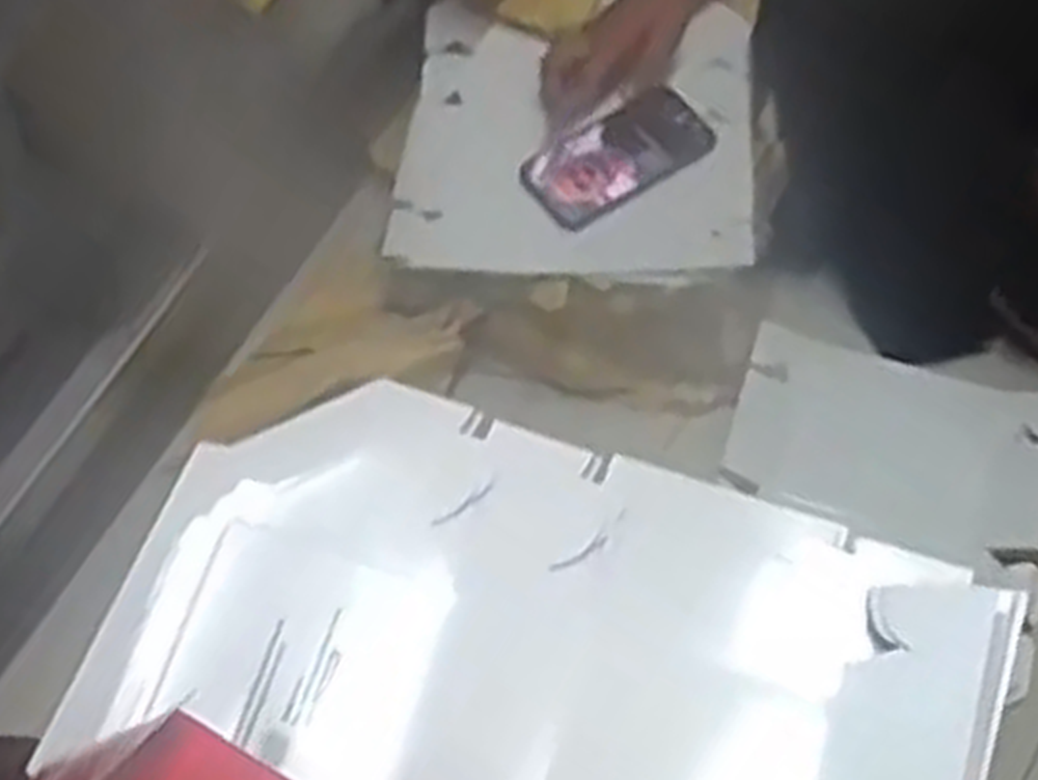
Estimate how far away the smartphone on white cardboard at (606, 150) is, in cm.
123.4
